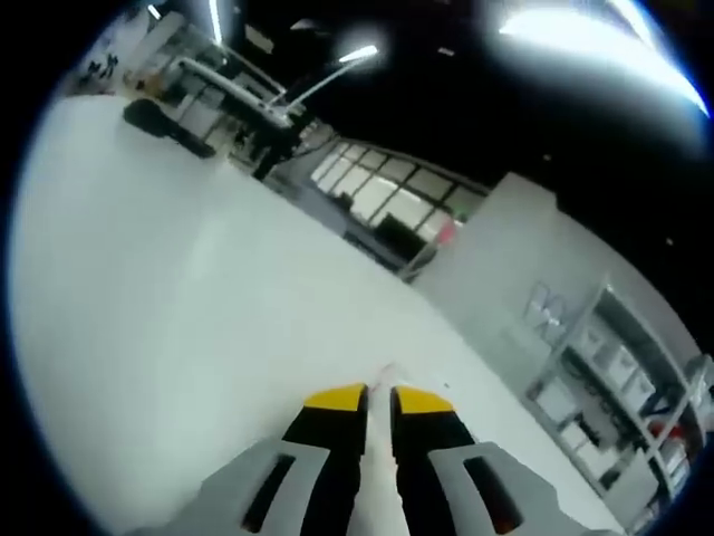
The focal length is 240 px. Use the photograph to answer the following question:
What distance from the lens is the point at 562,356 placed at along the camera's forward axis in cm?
145.7

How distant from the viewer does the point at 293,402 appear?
0.104m

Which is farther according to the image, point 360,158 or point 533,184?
point 360,158

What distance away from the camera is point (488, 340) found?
201.2 cm

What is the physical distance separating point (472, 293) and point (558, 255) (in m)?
1.035

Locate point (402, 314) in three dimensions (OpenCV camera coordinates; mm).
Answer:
(59, 75, 463)

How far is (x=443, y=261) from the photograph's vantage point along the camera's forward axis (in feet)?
8.374

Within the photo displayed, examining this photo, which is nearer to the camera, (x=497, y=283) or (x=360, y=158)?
(x=497, y=283)

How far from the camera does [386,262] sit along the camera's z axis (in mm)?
2641

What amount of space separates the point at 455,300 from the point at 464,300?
9.6 centimetres

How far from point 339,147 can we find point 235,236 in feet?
19.195

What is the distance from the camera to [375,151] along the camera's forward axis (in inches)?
185.49

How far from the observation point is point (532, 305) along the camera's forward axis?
1.873 m

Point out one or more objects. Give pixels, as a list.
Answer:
- bag (385, 371)

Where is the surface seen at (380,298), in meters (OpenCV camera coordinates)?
(0.016, 0.042, 0.442)

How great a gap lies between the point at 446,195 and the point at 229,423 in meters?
3.821

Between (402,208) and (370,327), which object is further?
(402,208)

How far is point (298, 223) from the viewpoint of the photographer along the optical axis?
44.1 cm
